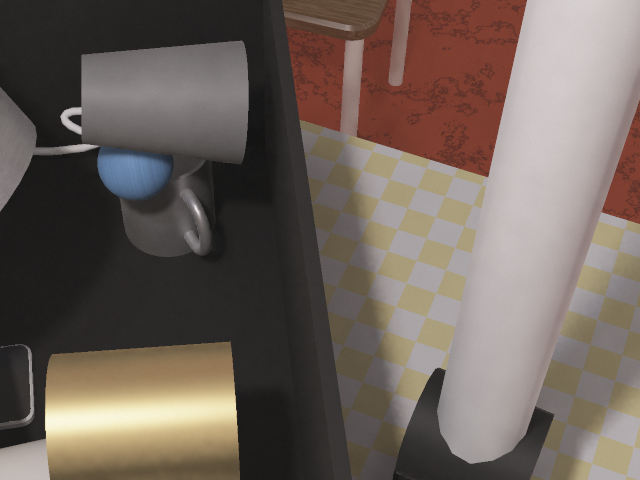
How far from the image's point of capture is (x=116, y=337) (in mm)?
910

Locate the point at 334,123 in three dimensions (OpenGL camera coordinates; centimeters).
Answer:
(2.8, 22.4, -219.9)

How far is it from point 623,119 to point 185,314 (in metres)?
0.505

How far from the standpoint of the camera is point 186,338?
911mm

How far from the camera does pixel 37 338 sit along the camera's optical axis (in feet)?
2.977

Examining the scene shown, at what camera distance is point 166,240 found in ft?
3.101

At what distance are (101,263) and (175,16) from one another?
0.700 ft

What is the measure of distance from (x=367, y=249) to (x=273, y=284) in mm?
89

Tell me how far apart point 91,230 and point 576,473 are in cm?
44.6

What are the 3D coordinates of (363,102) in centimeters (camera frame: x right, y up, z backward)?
(8.5, 26.9, -223.8)

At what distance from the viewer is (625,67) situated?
1.536 feet

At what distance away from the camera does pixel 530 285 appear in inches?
22.70

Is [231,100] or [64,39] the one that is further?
[64,39]

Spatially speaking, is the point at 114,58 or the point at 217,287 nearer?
the point at 114,58

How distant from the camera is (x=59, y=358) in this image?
0.685 meters

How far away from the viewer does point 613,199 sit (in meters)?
2.097

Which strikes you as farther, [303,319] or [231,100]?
[231,100]
